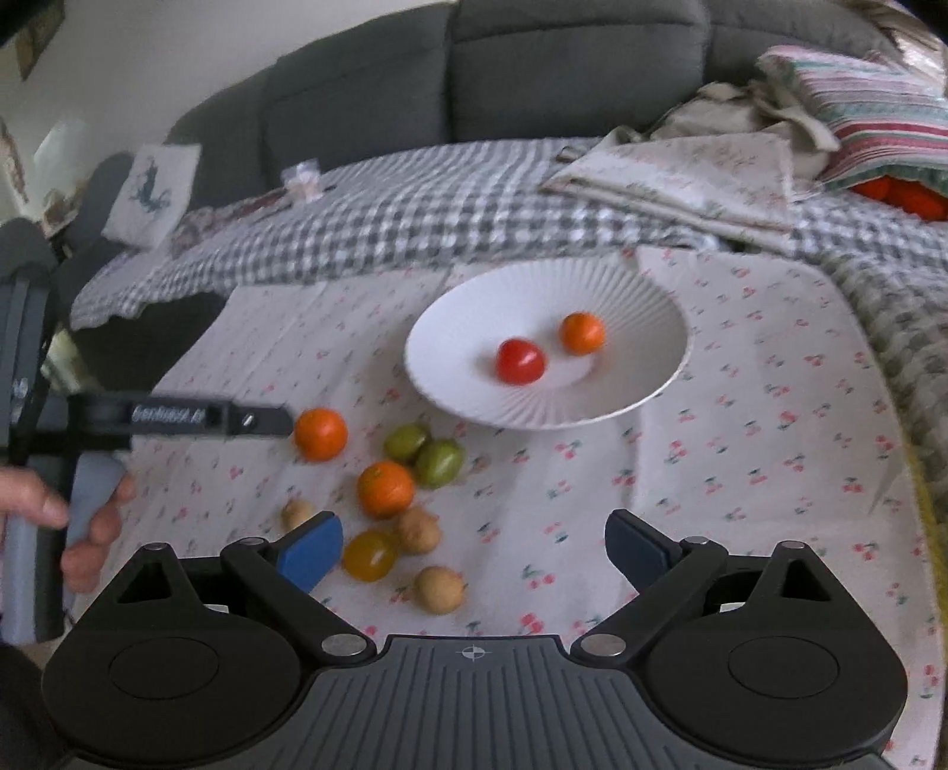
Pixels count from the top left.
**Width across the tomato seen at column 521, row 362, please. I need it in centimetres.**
around 3.6 centimetres

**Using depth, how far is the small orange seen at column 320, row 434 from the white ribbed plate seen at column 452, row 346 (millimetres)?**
around 124 millimetres

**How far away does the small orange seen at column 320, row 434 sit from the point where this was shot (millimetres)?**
around 310 millimetres

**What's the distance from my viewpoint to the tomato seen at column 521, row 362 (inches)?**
around 12.4 inches

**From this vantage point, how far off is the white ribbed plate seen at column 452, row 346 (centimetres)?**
around 35.2 centimetres

